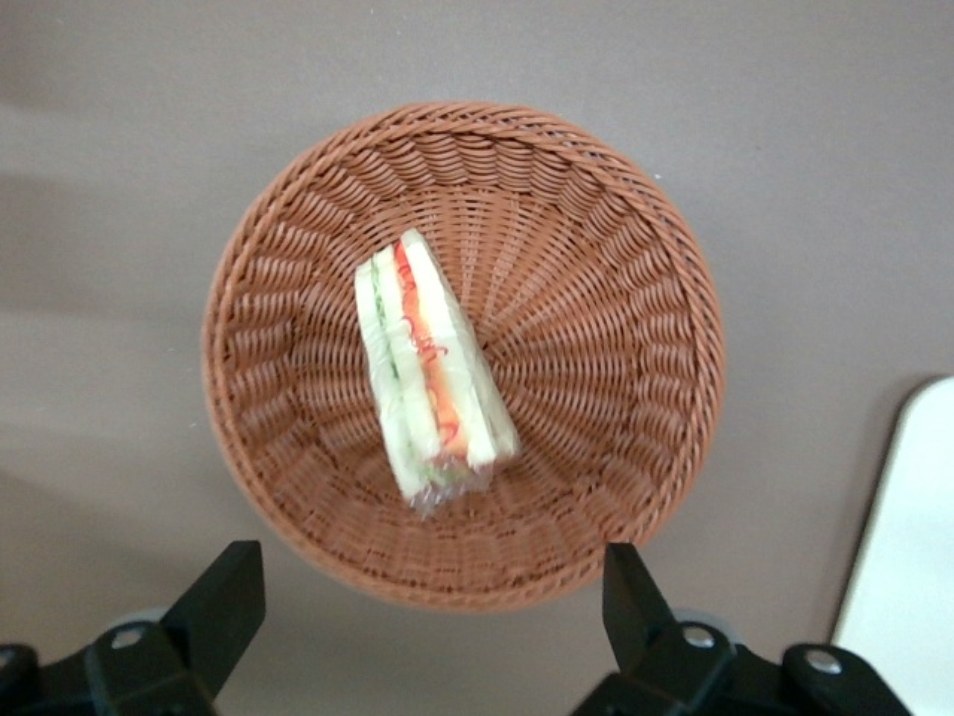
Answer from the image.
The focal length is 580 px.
- How is the sandwich positioned relative to the camera? Give its x, y, z in millimetres, where the axes are x right, y down, z forward.
= (-25, 1, 281)
